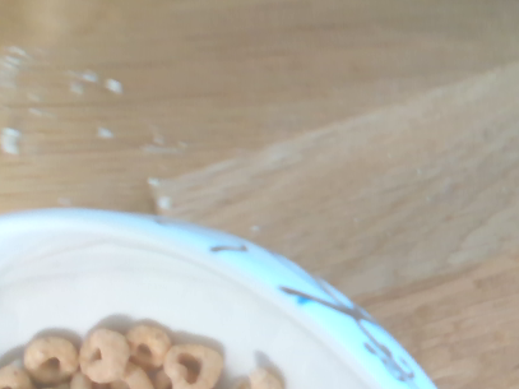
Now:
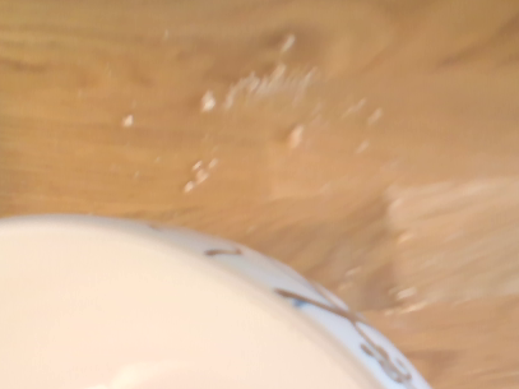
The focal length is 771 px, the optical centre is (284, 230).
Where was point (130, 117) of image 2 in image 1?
out of view
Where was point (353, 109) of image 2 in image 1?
[82, 83]
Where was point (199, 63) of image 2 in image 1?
out of view
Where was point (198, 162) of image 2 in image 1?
out of view
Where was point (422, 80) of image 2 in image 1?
[170, 18]
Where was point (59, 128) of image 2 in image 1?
out of view
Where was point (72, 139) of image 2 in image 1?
out of view
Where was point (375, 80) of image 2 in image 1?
[105, 37]
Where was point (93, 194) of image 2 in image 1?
out of view
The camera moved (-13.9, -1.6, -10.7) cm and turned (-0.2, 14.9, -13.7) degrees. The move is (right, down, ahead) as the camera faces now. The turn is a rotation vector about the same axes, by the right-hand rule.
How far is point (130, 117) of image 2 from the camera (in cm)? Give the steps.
In image 1: out of view, so can't triangulate
Depth by eye ≈ 30.8 cm
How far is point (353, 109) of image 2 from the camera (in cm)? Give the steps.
In image 1: (82, 83)
Lens distortion: small
Corrected for the turn = (82, 83) rotated by (0.2, -14.9, 13.7) degrees = (-104, -9)
Parallax in x = -104 - 353 = -457 px
Pixels from centre = -104 - 284 = -388 px
Depth = (focal length · move right - pixels from centre · move ahead) / parallax = (771 · (-13.9) - (-388) · (-10.7)) / (-457) = (-10716.9 - 4151.6) / (-457) = -14868.5 / (-457) = 32.5 cm
